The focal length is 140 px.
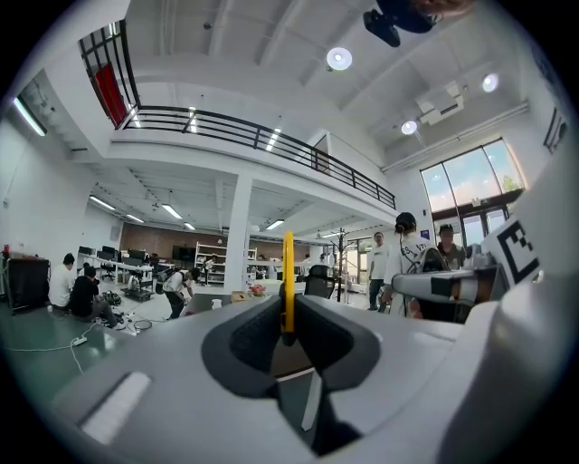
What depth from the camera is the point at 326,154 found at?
2.817m

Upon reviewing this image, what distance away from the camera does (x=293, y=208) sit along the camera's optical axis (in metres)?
3.476

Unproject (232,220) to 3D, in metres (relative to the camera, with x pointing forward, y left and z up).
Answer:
(1.623, 0.683, 0.140)

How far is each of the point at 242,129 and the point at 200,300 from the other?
103.45 inches

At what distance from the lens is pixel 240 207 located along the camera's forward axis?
1.686m

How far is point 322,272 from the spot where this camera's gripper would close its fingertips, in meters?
1.654

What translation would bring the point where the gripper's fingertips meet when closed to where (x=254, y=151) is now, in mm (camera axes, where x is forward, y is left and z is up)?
(1666, 488, 1211)

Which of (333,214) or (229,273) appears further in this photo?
(333,214)

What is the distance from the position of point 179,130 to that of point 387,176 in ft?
22.172

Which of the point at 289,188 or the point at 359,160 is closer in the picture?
the point at 289,188

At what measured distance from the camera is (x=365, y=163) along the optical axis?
4008mm

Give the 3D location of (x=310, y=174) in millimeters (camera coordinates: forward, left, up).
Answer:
(2172, -382, 966)

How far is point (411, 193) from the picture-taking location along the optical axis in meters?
3.856

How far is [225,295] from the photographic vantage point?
4.429 feet

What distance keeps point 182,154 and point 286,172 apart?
1.532 meters

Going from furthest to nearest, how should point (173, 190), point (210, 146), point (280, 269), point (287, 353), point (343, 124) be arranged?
1. point (280, 269)
2. point (343, 124)
3. point (173, 190)
4. point (210, 146)
5. point (287, 353)

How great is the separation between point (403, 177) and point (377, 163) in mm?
1210

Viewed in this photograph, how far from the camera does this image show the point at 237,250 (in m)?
1.595

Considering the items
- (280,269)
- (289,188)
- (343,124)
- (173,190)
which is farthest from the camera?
(280,269)

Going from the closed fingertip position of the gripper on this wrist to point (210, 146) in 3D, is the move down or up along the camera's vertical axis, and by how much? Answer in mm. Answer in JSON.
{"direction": "up", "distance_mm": 1196}

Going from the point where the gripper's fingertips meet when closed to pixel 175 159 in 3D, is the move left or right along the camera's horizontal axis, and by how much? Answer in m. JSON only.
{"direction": "left", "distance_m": 1.467}

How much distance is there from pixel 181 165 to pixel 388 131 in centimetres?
617.5

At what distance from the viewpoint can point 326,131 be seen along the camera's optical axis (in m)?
3.397

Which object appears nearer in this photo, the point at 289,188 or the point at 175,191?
the point at 289,188

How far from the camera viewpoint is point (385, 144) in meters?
4.233

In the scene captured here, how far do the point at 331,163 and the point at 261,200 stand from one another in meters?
1.849

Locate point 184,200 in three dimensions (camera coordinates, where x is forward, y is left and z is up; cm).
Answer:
(308.1, 276.8, 83.3)
